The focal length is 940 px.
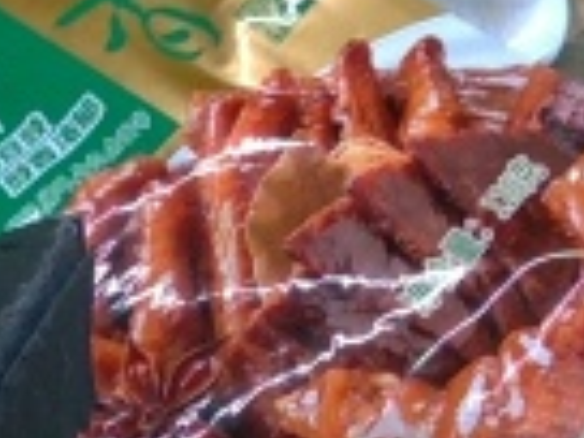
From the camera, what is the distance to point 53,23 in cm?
20.7

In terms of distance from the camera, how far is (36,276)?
8.5cm

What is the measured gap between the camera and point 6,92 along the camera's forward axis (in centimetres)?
20.1

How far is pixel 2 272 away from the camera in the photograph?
8.6 centimetres

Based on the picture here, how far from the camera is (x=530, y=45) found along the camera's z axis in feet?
0.69

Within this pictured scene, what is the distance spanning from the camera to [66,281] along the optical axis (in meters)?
0.09

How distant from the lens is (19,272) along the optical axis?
0.283 feet
